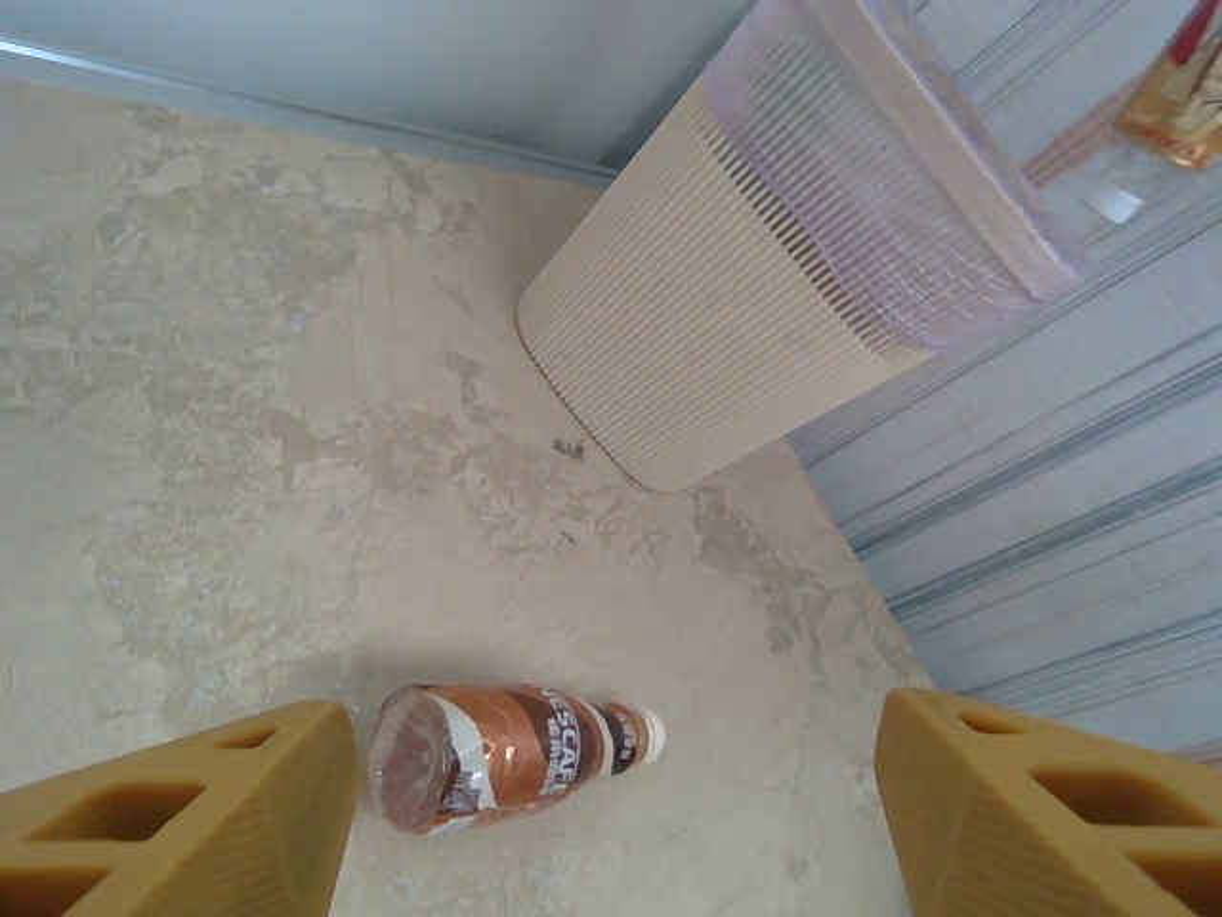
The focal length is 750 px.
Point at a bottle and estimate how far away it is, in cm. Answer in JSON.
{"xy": [464, 755], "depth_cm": 28.9}
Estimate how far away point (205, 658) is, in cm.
30.4
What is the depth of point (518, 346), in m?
0.55
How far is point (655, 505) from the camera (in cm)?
56.2
